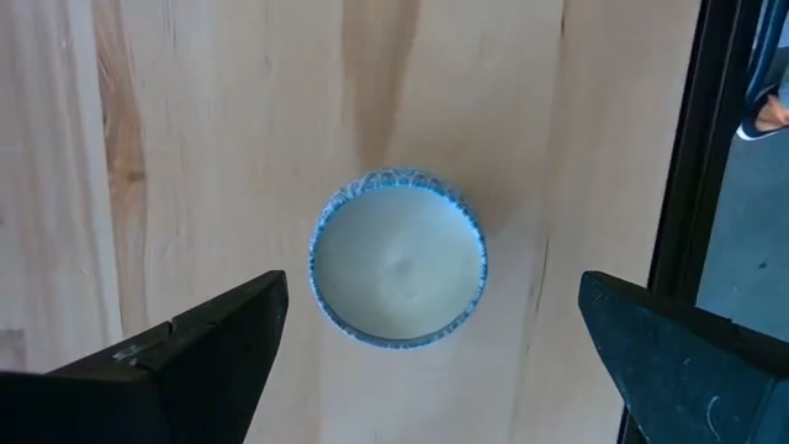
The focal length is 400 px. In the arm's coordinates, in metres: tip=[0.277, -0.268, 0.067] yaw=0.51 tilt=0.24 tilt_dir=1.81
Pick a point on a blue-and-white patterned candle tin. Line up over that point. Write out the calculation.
Blue-and-white patterned candle tin: pixel (398, 257)
Spot straight below the gripper: (421, 272)
Gap right in the picture ≈ -0.007 m
Gap up in the picture ≈ 0.005 m
Picture right, in the arm's axes = (cos(yaw), sin(yaw)) = (cos(0.51), sin(0.51)) = (0.873, 0.488)
Picture up, in the arm's axes = (-sin(yaw), cos(yaw)) = (-0.488, 0.873)
Move = gap right × picture right + gap up × picture up = -0.007 × (0.873, 0.488) + 0.005 × (-0.488, 0.873) = (-0.009, 0.001) m
Target = tip + move = (0.277, -0.268) + (-0.009, 0.001) = (0.268, -0.267) m
Length of the move = √((-0.009)² + 0.001²) = 0.009 m
Lined up to begin with (within 0.02 m)? 0.009 < 0.02, so yes
